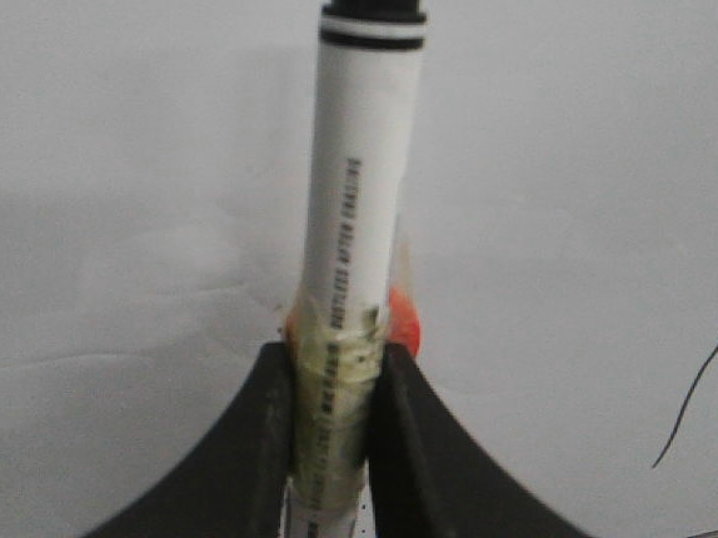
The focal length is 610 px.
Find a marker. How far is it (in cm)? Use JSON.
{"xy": [373, 21], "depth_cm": 7.7}
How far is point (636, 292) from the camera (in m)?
0.213
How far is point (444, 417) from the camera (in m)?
0.088
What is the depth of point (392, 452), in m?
0.087
